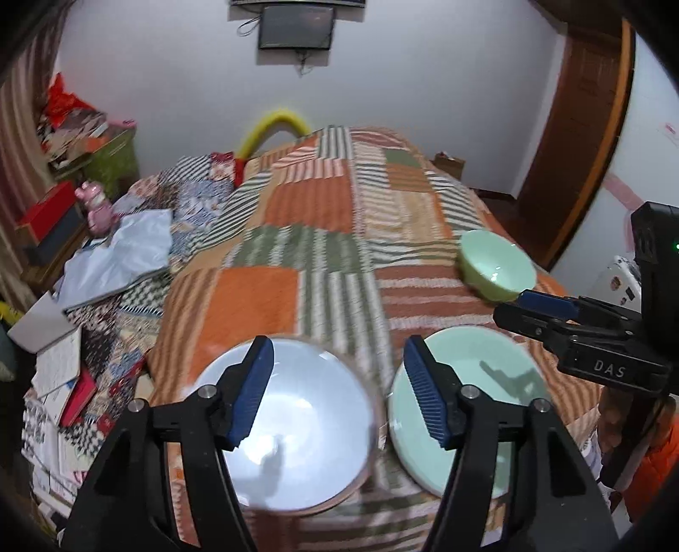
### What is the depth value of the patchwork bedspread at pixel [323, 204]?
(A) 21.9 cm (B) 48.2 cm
B

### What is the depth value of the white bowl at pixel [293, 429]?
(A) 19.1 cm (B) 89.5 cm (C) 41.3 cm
A

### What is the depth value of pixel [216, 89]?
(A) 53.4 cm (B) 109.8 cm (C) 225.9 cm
B

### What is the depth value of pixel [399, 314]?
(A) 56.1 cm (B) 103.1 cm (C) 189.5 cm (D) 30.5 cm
D

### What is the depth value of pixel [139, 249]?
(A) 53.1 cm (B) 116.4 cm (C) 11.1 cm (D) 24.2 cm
A

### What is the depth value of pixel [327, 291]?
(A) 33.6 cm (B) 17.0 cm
A

